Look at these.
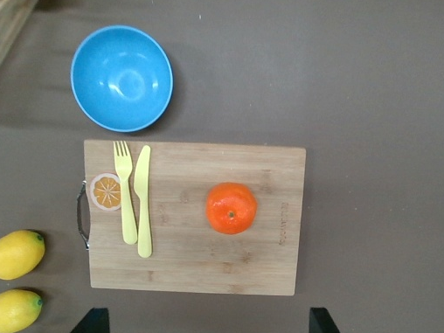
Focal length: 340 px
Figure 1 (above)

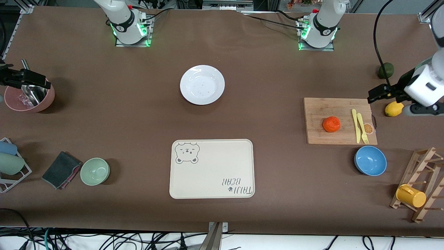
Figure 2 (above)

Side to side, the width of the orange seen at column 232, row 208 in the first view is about 7.1 cm.
